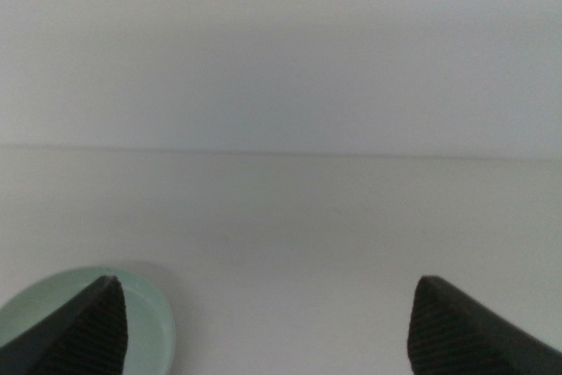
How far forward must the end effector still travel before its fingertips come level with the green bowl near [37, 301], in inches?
Something like 12.0 inches.

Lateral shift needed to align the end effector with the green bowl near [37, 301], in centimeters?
It comes to 21.2 centimeters left.

